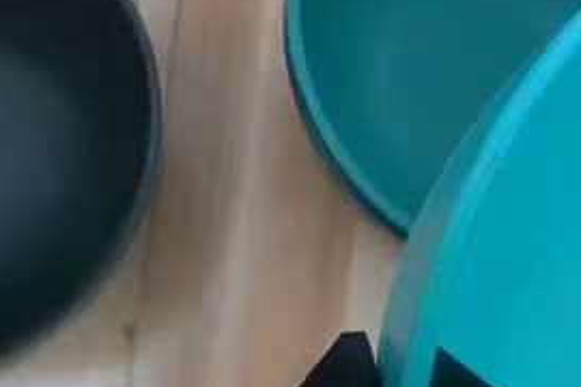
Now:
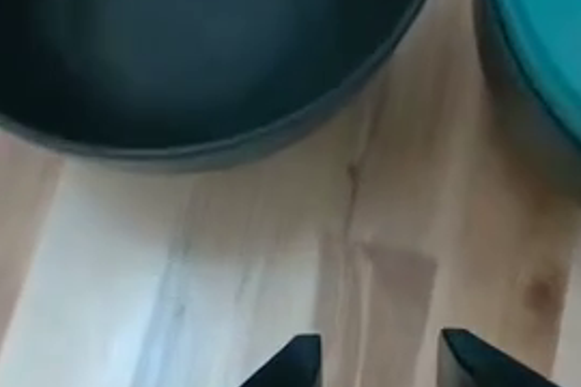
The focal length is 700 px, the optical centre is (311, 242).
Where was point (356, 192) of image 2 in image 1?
[133, 351]
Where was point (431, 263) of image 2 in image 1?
out of view
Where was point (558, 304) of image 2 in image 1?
out of view
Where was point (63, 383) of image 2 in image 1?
out of view
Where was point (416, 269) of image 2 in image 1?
out of view
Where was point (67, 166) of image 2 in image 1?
out of view
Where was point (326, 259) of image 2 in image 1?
out of view
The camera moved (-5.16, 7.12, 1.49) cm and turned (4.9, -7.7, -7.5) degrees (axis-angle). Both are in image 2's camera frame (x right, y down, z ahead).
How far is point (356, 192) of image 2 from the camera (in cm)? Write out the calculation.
Same point in image 1: (133, 351)
Lens distortion: small
Corrected for the turn = (133, 351) rotated by (-4.9, 7.7, 7.5) degrees = (212, 392)
Parallax in y = 392 - 192 = 200 px
Pixels from centre = 392 - 242 = 150 px
Depth = (focal length · move down - pixels from centre · move ahead) / parallax = (700 · 7.12 - 150 · 1.49) / 200 = (4984 - 223.5) / 200 = 4760.5 / 200 = 23.8 cm
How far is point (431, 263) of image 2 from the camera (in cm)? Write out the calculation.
Same point in image 1: out of view, so can't triangulate
Depth by eye ≈ 23.4 cm
